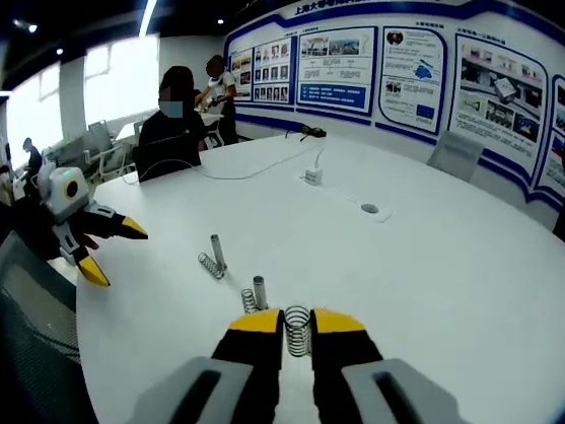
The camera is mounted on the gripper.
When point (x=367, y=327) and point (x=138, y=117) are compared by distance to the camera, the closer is point (x=367, y=327).
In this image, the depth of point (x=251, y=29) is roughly two hundred eighty-six centimetres.
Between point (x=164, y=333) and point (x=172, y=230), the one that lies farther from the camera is point (x=172, y=230).
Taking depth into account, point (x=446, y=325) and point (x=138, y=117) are four hundred eighty-four centimetres apart.
